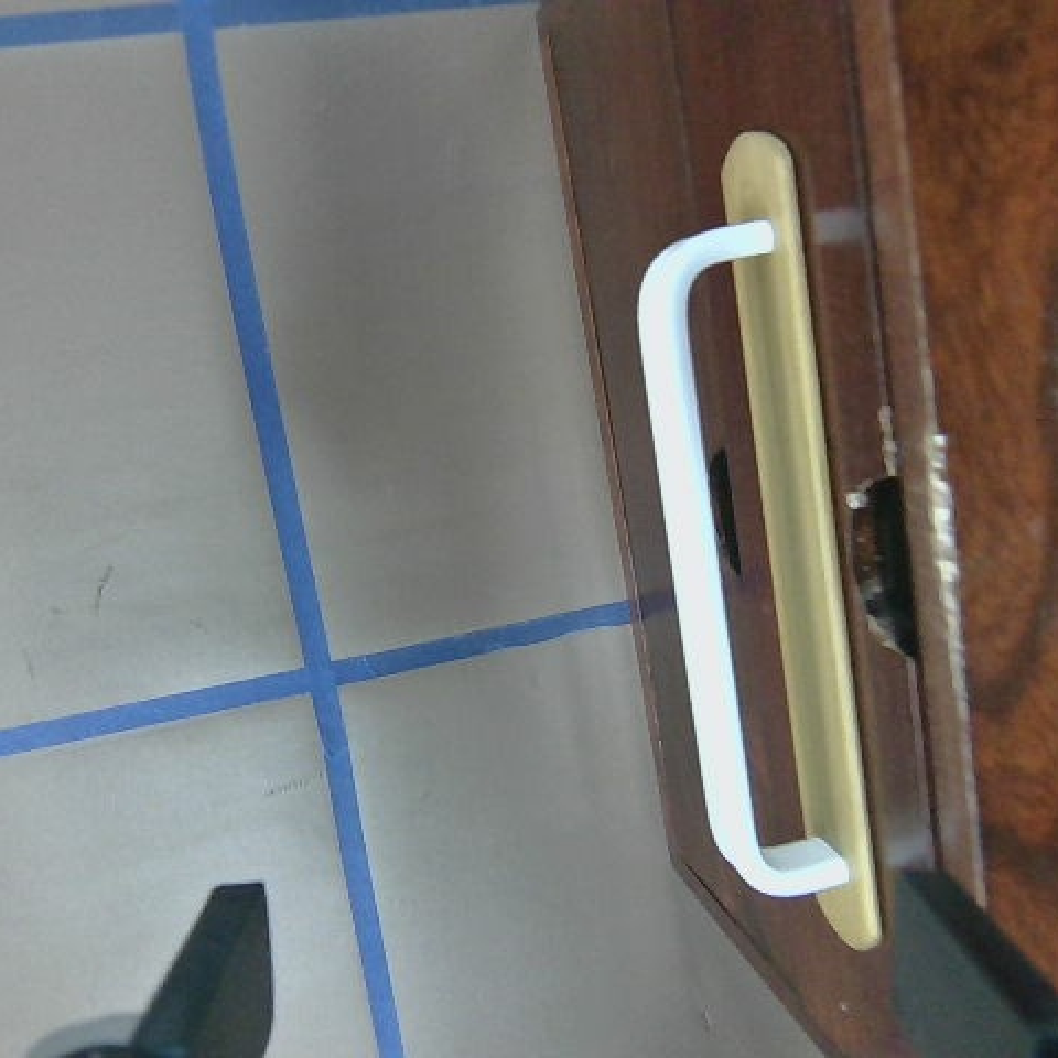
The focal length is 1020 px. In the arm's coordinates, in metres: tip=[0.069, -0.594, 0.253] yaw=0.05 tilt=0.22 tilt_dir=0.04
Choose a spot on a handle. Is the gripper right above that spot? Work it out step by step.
Handle: at (794, 869)
Spot straight below the gripper: (395, 613)
Gap right in the picture ≈ 0.079 m
Gap up in the picture ≈ -0.039 m
Picture right, in the arm's axes = (cos(yaw), sin(yaw)) = (cos(0.05), sin(0.05)) = (0.999, 0.050)
Picture up, in the arm's axes = (-sin(yaw), cos(yaw)) = (-0.050, 0.999)
Move = gap right × picture right + gap up × picture up = 0.079 × (0.999, 0.050) + (-0.039) × (-0.050, 0.999) = (0.081, -0.035) m
Target = tip + move = (0.069, -0.594) + (0.081, -0.035) = (0.150, -0.629) m
Distance to move = √(0.081² + (-0.035)²) = 0.088 m
Lined up (within 0.02 m)? 0.088 ≥ 0.02, so no
